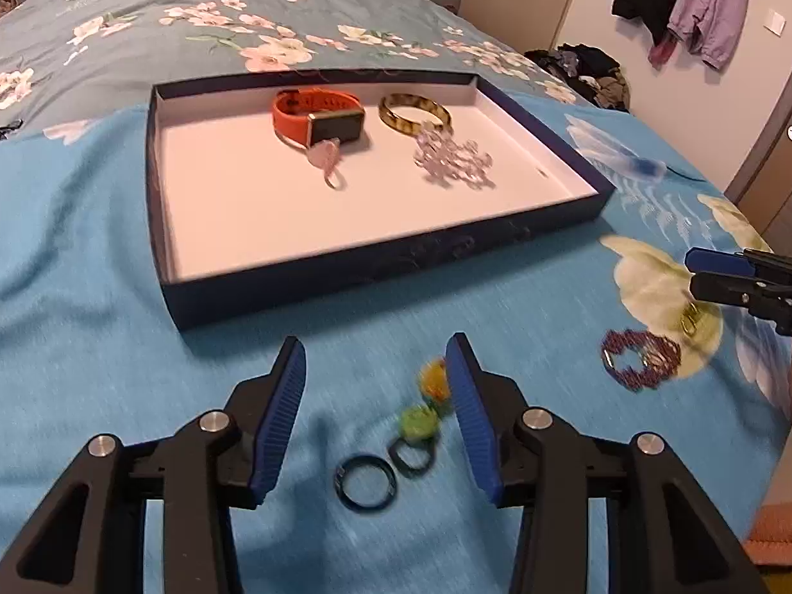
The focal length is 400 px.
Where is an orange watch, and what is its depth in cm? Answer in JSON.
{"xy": [317, 121], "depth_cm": 24.1}
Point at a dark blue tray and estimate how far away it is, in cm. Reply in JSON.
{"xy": [345, 275], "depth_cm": 17.3}
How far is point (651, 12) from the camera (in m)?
1.08
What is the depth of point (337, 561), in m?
0.10
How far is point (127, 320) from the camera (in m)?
0.14
